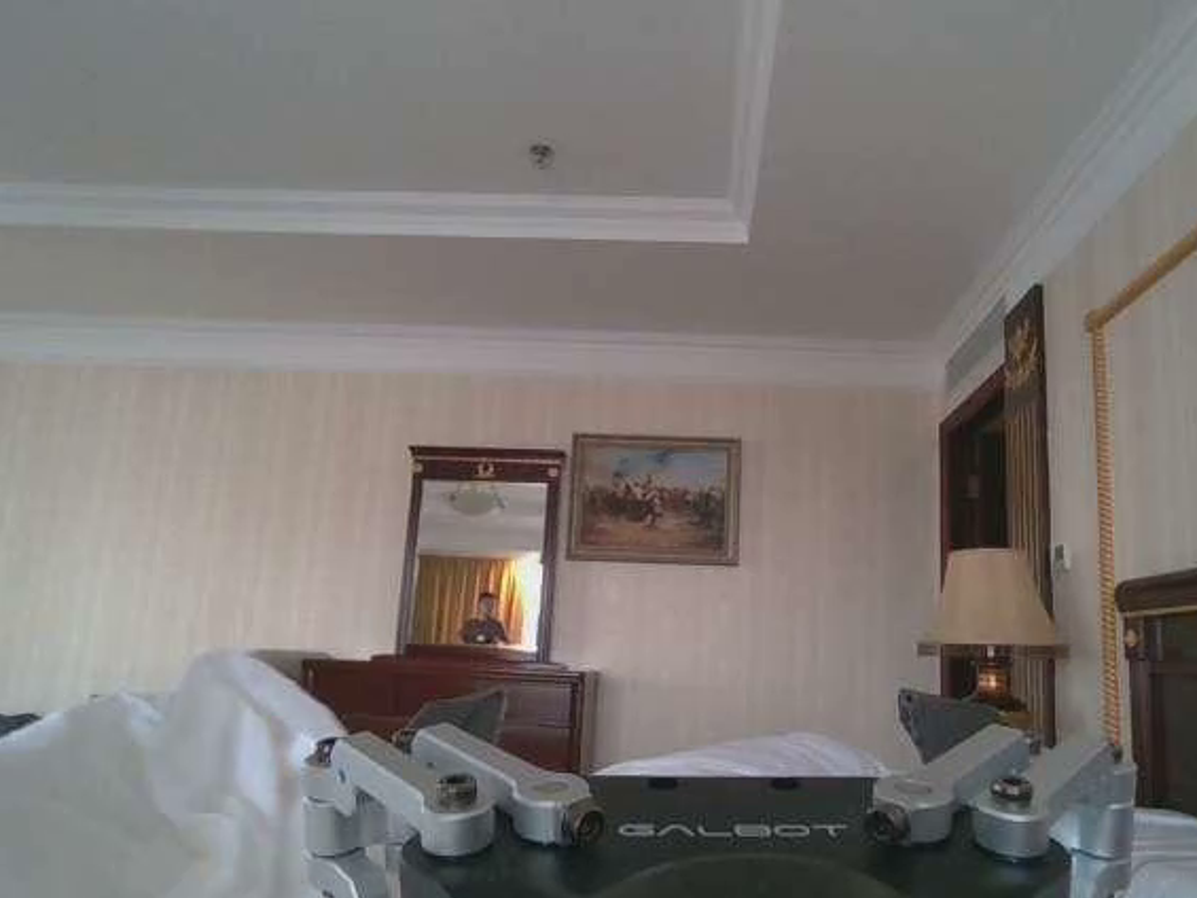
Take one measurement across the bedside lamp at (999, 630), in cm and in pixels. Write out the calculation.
Physical span ≈ 34.8 cm
Edge pixels: (941, 602), (1053, 657)
Apparent span = √((1053 - 941)² + (657 - 602)²) = 125 px
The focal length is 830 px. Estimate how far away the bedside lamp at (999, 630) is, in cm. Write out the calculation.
Distance from the camera = focal length × physical span / apparent span = 830 × 34.8 / 125 = 231.1 cm
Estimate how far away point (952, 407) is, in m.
3.612
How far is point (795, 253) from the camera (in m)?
3.084
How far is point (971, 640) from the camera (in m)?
2.347
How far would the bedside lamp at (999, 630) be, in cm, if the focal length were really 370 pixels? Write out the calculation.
Distance from the camera = focal length × physical span / apparent span = 370 × 34.8 / 125 = 103.0 cm
